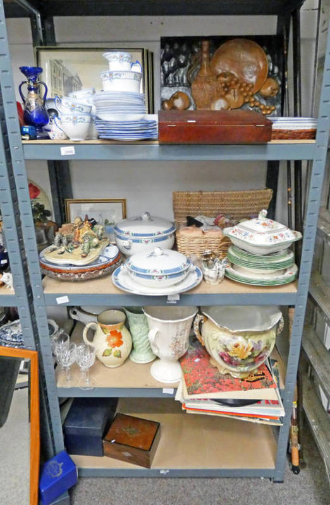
The picture puts pixel x=241, y=52 at a depth of 1.9 m.
The distance from the camera to the blue and white plate at x=145, y=291 is 1.7 m.
Comparing the wooden trinket box at x=212, y=127 with pixel x=265, y=47, the nearer to the camera is the wooden trinket box at x=212, y=127.
The z-distance from the camera to pixel x=156, y=98 is 2.0 m.
A straight line from the blue and white plate at x=145, y=291 to pixel x=159, y=39 would be 1.0 m long.
Seen from the camera, pixel x=159, y=39 lies at a depth of 2.0 m.
Between the wooden trinket box at x=212, y=127 and pixel x=241, y=52, the distance is 0.6 m.
